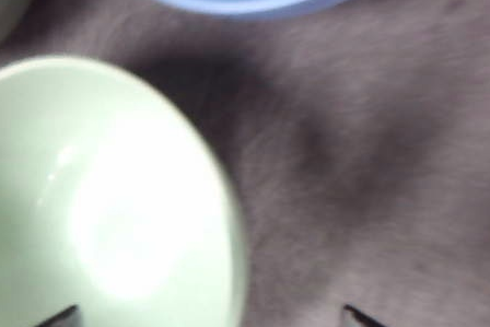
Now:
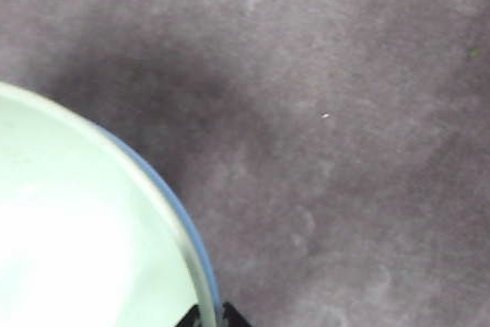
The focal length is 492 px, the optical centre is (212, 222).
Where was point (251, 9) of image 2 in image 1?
out of view
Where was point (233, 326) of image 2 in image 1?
on the gripper
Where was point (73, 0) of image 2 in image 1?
out of view
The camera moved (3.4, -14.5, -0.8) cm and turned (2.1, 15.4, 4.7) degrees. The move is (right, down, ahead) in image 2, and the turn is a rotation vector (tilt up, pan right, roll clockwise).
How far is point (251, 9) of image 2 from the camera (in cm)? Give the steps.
In image 1: out of view, so can't triangulate
Depth by eye ≈ 18.2 cm
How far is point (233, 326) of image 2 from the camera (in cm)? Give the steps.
In image 1: it moves with the camera, so can't triangulate
Depth by eye ≈ 11.5 cm
